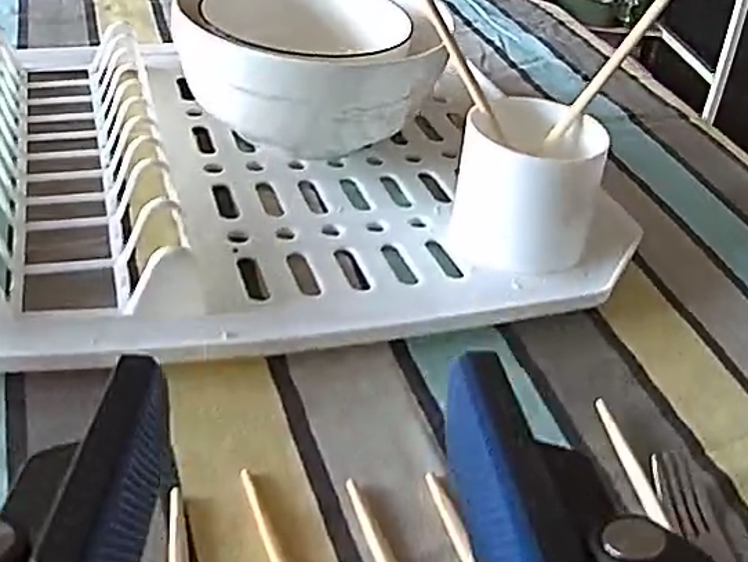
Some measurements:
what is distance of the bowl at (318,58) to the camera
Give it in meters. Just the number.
0.406
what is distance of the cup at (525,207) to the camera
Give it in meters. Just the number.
0.365
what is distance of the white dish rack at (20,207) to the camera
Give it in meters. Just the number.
0.390
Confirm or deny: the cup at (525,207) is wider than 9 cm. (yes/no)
No.
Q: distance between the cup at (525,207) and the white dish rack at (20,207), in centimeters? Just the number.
23.4
